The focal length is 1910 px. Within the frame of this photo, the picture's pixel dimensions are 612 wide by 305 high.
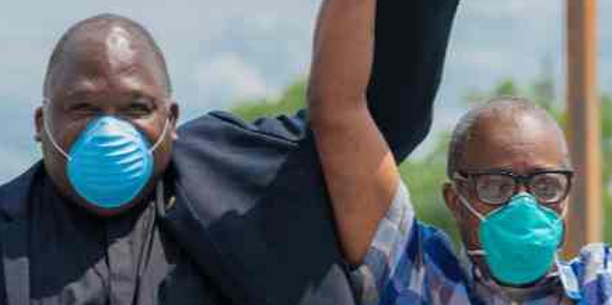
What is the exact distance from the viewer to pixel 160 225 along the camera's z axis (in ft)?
12.8

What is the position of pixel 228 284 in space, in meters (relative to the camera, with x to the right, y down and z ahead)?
(-0.15, 0.26, 3.83)

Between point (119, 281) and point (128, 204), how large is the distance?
0.16 metres

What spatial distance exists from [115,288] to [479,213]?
0.75m

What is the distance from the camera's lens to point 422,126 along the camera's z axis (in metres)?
4.03

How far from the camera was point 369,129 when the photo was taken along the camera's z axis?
3840 millimetres

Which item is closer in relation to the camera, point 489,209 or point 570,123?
point 489,209

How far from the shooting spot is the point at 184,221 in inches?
152

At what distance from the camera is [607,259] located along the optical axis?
13.1 ft

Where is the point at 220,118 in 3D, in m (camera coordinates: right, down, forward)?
(-0.18, -0.07, 4.11)

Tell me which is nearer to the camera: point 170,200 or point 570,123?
point 170,200

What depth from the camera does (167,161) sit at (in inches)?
155

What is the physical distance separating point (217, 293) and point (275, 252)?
14 cm

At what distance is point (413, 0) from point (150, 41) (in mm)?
549

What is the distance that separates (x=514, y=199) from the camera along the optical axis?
3.82 meters

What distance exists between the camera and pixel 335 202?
390 centimetres

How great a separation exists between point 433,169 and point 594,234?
4699 centimetres

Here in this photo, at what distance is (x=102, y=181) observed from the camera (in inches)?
147

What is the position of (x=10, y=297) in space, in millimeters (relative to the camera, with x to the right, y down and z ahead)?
(-570, 280, 3736)

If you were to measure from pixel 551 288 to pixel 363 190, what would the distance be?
45 centimetres
